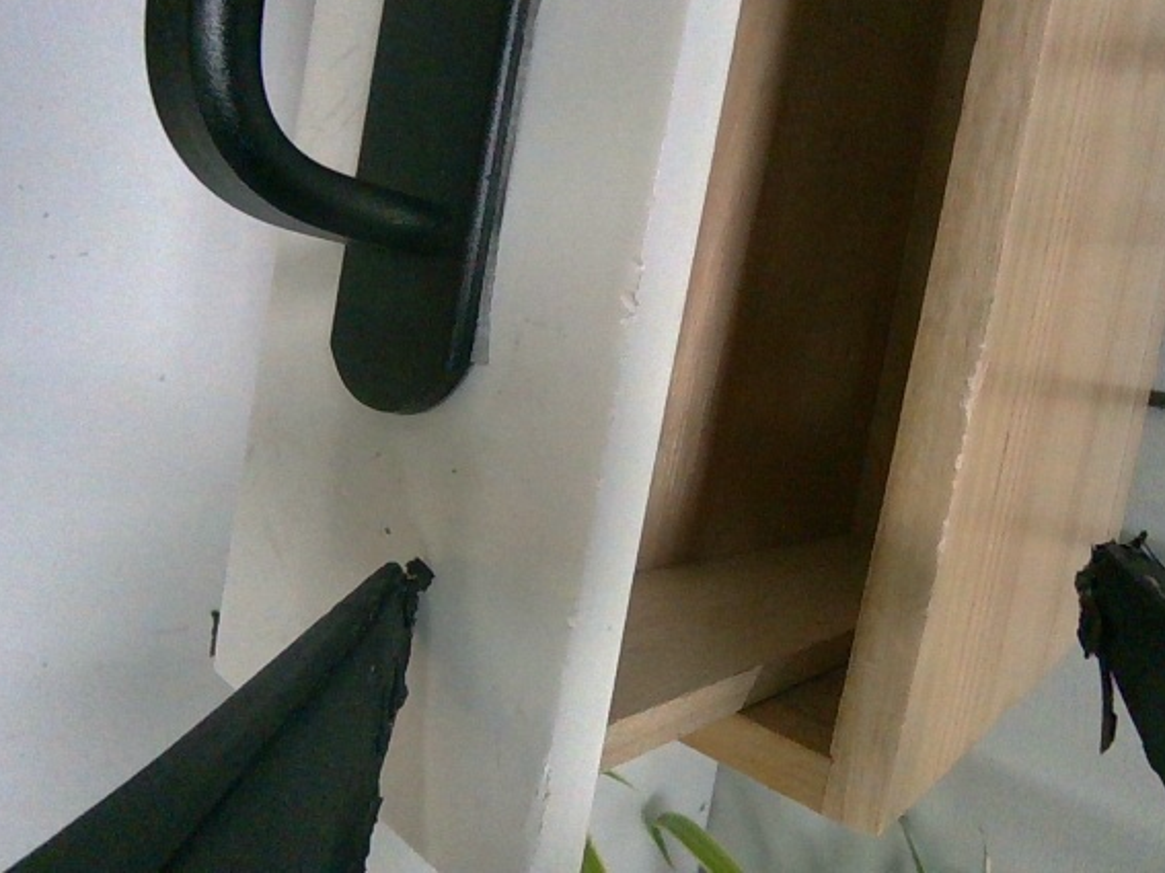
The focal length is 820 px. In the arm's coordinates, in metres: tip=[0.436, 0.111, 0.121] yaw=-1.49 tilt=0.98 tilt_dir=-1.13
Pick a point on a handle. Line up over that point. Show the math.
Handle: pixel (436, 142)
Where the gripper would land: (67, 364)
Offset right in the picture ≈ -0.010 m, after correcting for the viewing angle (in raw pixels, the point is right of the landing spot)
Offset up in the picture ≈ 0.051 m
Picture right, in the arm's axes = (cos(yaw), sin(yaw)) = (cos(-1.49), sin(-1.49)) = (0.081, -0.997)
Picture up, in the arm's axes = (-sin(yaw), cos(yaw)) = (0.997, 0.081)
Move = offset right × picture right + offset up × picture up = -0.010 × (0.081, -0.997) + 0.051 × (0.997, 0.081) = (0.050, 0.014) m
New position = tip + move = (0.436, 0.111) + (0.050, 0.014) = (0.486, 0.125) m
Length of the move = √(0.050² + 0.014²) = 0.052 m
Already lined up (within 0.02 m)? 0.052 ≥ 0.02, so no
